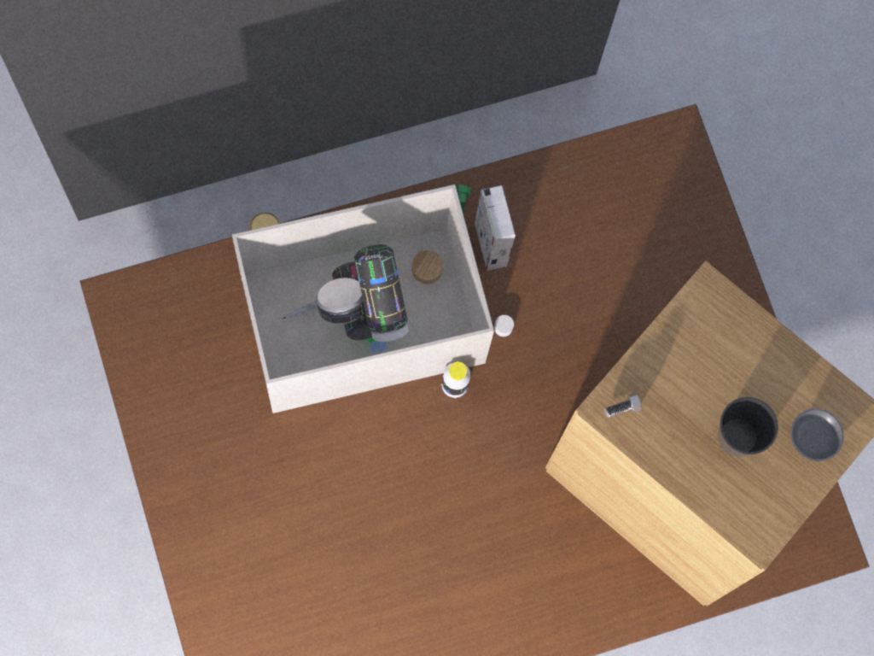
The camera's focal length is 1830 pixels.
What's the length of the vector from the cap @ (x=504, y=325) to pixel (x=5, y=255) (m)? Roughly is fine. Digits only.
1.3
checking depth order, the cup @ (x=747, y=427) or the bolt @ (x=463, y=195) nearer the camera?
cup
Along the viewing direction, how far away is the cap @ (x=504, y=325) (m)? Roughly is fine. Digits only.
3.2
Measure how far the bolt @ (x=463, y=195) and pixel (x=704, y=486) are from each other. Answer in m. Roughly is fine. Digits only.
0.8
